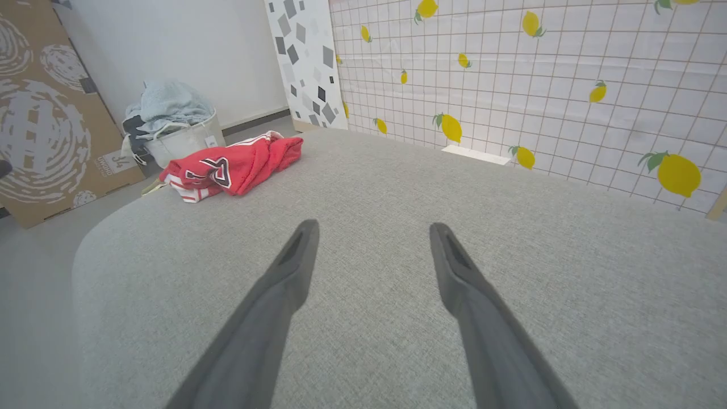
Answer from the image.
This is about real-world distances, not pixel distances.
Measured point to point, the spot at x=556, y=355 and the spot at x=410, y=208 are 0.18 m apart.
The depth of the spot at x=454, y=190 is 0.33 m.
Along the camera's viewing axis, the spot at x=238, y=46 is 1.78 m out.
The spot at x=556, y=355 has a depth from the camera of 0.16 m.
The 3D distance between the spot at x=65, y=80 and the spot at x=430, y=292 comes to 1.79 m.
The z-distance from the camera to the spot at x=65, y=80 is 1.17 m.
